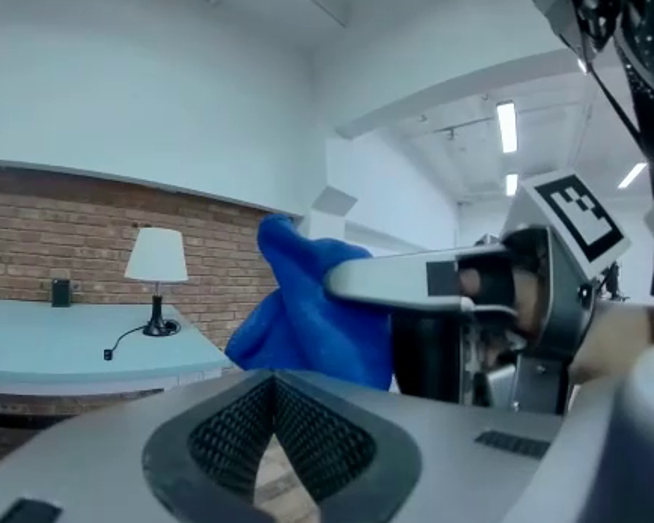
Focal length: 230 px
what depth is the lamp located at (152, 269) at
A. 0.56 metres
B. 0.33 metres
C. 0.20 metres
D. 0.12 metres

A

what depth is the point at (366, 89) at
A. 0.20 metres
B. 0.39 metres
C. 0.76 metres
D. 1.51 metres

D

what depth is the point at (225, 76) at
A. 0.70 metres
B. 1.19 metres

B

what depth is the point at (275, 392) at
A. 0.18 metres
B. 0.10 metres

B

what depth is the point at (377, 181) at
A. 2.62 metres
B. 1.52 metres
C. 4.53 metres
D. 7.82 metres

A

what depth is the point at (366, 142) at
A. 3.73 metres
B. 1.66 metres
C. 2.48 metres

C

is the point at (463, 211) closer than 3.9 metres to the camera
A. No
B. Yes

A

Please report the distance between the lens and the point at (362, 71).
A. 1.52 metres
B. 1.01 metres
C. 2.26 metres

A

